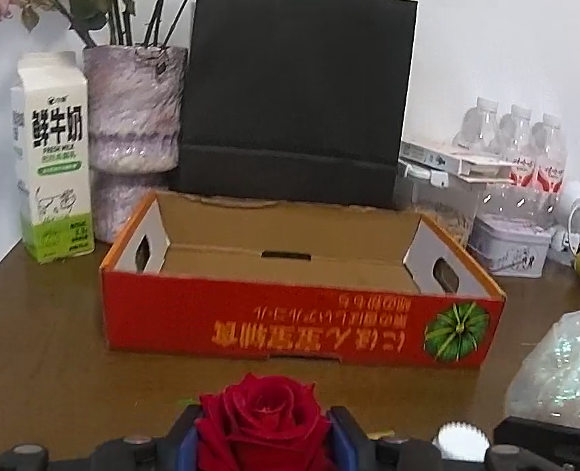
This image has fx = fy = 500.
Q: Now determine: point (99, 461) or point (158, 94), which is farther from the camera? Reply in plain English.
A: I'd go with point (158, 94).
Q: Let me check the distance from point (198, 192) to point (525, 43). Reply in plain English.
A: About 53cm, straight-line.
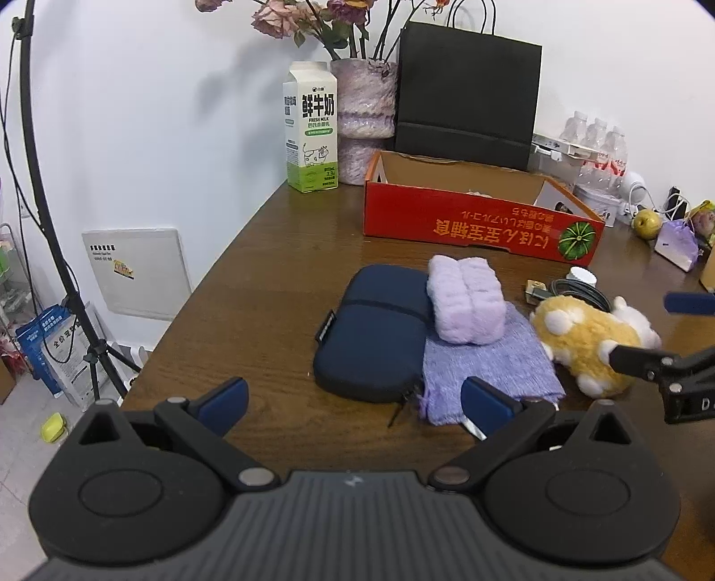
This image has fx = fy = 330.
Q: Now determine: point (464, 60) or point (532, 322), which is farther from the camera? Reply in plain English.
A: I'd go with point (464, 60).
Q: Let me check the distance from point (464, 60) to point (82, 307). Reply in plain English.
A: About 86cm, straight-line.
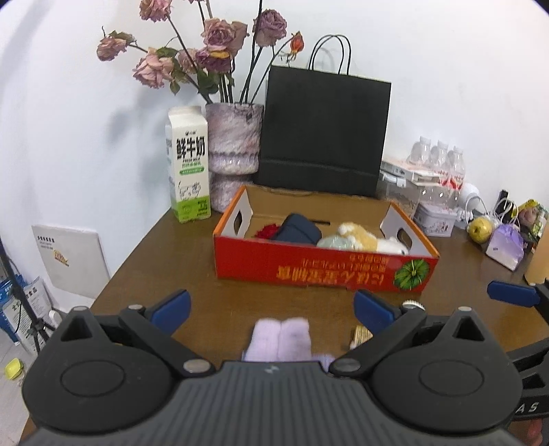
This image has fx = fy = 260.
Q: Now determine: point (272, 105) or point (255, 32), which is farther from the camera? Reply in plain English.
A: I'd go with point (272, 105).
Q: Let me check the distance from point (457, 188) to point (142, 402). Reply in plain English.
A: About 77cm, straight-line.
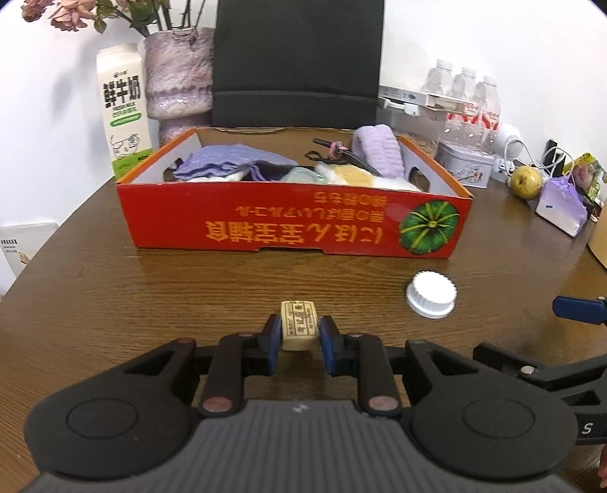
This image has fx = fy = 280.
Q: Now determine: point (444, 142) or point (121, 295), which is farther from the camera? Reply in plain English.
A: I'd go with point (444, 142).
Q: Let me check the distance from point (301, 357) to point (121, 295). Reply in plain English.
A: About 16cm, straight-line.
